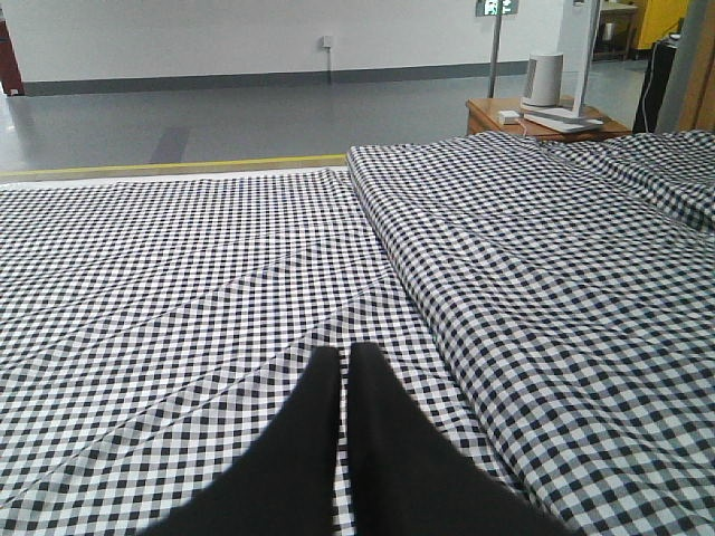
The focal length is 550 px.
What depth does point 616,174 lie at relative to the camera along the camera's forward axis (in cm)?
128.5

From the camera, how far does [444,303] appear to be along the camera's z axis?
80.9 cm

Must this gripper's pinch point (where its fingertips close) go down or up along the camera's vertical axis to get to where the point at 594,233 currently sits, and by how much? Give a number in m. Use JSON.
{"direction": "up", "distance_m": 0.049}

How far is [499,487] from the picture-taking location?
67 millimetres

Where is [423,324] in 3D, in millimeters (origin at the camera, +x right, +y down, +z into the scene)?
(121, 125, 868)

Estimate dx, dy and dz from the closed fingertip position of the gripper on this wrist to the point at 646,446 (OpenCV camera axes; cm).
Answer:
(29.3, 16.8, 42.7)

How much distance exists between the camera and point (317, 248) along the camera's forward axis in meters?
1.095

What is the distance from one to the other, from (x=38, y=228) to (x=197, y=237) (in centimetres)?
36.6

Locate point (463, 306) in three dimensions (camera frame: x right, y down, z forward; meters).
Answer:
(0.163, 0.087, 0.777)

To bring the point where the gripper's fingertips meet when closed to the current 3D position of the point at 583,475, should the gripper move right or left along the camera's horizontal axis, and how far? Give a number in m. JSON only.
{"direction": "right", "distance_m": 0.223}

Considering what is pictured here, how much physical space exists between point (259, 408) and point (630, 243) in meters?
0.632

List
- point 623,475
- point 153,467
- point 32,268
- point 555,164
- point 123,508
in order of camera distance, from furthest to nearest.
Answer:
point 555,164 → point 32,268 → point 153,467 → point 123,508 → point 623,475

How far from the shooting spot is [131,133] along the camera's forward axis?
143.03 inches

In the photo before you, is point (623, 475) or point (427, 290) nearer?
point (623, 475)

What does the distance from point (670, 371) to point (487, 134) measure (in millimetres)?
939

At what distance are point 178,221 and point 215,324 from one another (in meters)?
0.421

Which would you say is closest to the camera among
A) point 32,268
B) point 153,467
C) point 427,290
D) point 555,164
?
point 153,467

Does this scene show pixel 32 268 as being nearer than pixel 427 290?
No

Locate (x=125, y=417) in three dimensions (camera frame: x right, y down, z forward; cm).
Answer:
(-28.3, 22.0, 71.1)

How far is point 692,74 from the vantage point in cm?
157.1

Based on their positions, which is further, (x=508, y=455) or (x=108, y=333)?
(x=108, y=333)

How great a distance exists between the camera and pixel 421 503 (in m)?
0.063

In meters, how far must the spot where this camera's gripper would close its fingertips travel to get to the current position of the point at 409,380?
0.663

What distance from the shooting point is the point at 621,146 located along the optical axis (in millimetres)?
1481

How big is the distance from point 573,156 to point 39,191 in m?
1.350

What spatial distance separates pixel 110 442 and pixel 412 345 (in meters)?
0.423

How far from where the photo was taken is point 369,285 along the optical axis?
97.7 centimetres
